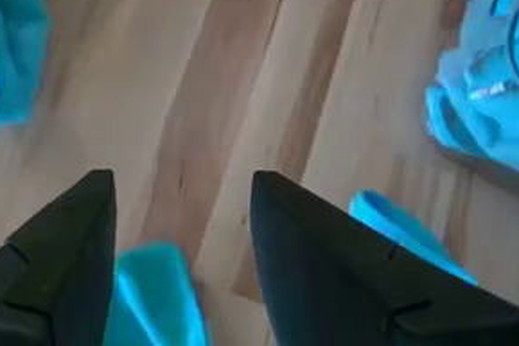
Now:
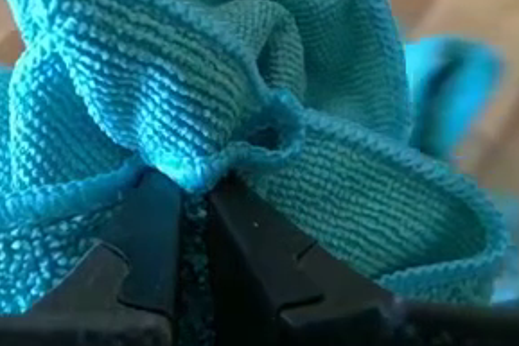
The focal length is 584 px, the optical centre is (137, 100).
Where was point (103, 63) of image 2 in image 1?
out of view
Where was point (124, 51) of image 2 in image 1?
out of view
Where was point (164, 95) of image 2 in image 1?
out of view
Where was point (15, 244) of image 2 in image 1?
out of view
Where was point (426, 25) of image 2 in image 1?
out of view
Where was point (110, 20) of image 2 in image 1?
out of view
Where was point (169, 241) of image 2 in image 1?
on the gripper
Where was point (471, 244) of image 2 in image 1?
out of view
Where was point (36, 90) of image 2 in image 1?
out of view
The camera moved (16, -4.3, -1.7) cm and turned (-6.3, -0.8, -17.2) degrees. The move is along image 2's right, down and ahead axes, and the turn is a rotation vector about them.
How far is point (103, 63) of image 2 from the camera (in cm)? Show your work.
Same point in image 1: out of view, so can't triangulate
Depth: about 9.6 cm
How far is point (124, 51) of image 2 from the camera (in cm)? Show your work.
Same point in image 1: out of view, so can't triangulate
Depth: about 9.6 cm
